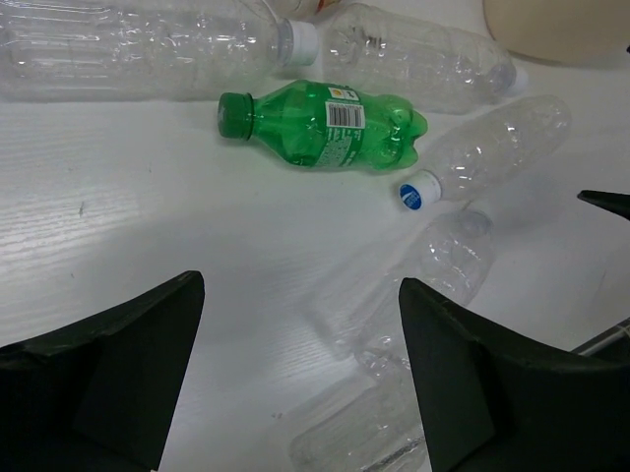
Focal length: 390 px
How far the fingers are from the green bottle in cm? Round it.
roughly 15 cm
